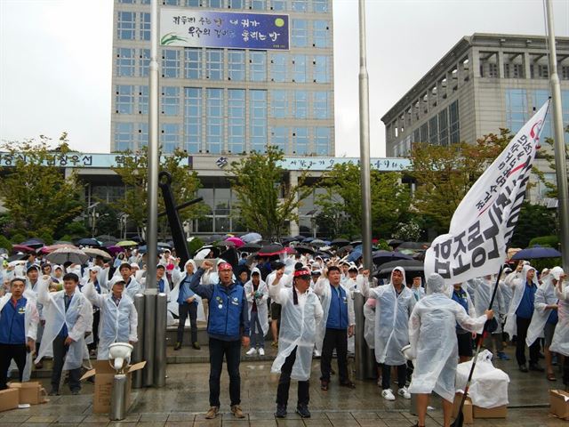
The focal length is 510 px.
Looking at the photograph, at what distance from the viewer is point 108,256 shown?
15.8 m

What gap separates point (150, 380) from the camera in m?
7.84

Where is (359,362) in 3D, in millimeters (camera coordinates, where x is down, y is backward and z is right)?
(2492, -8531, 1257)

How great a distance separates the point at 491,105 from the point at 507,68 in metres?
4.86

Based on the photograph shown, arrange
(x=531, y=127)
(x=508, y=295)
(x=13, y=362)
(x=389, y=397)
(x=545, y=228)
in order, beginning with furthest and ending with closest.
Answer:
(x=545, y=228)
(x=508, y=295)
(x=13, y=362)
(x=389, y=397)
(x=531, y=127)

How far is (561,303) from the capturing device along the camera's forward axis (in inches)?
319

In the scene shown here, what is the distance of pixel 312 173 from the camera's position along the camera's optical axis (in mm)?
44500

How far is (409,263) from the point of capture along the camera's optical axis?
9180 mm

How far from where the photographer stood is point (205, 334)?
10.8 meters

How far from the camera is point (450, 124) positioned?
5741 cm

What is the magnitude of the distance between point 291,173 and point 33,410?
3810 centimetres

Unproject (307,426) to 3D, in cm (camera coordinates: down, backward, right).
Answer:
(256, -614, 27)

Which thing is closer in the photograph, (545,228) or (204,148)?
(545,228)

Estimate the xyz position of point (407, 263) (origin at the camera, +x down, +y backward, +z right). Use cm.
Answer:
(90, -915, 221)

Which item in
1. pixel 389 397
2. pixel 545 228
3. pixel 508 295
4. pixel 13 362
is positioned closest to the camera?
pixel 389 397

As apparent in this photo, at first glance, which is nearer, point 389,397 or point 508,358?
point 389,397

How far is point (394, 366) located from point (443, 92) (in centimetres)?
5669

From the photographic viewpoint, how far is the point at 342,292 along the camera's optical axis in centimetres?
823

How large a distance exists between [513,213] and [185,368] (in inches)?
253

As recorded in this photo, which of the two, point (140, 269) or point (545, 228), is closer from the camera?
point (140, 269)

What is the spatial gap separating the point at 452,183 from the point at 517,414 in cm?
2166

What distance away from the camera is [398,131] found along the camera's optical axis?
7588 cm

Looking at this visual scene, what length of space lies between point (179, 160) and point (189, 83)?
1917cm
